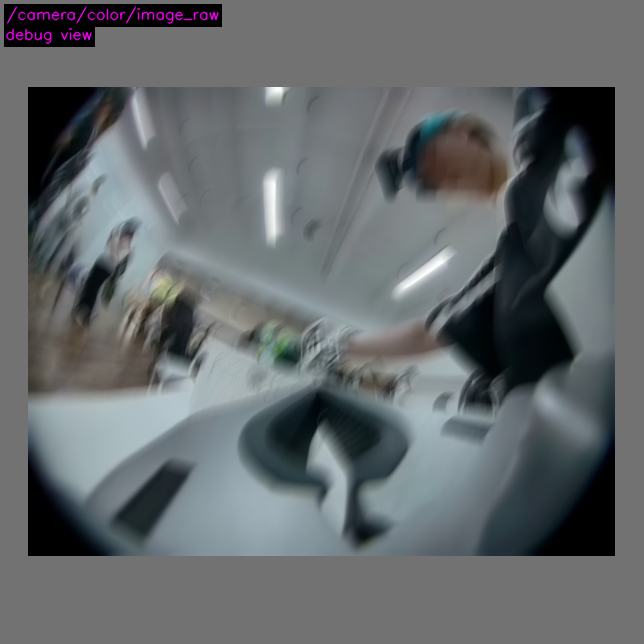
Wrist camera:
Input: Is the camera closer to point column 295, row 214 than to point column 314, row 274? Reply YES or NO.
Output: YES
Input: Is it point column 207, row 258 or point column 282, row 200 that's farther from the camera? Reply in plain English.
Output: The farther one is point column 207, row 258.
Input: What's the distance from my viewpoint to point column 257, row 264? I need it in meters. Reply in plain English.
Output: Around 3.34 metres.
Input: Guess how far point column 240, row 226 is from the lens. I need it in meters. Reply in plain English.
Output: Close to 3.08 metres.
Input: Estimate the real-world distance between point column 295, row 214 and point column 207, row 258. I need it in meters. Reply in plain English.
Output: I get 2.83 metres.
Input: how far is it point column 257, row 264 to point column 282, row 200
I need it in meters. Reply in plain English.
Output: That's roughly 1.74 metres.
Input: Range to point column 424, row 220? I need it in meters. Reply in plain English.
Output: About 1.59 metres.
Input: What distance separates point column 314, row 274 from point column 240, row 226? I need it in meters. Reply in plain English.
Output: Approximately 2.51 metres.
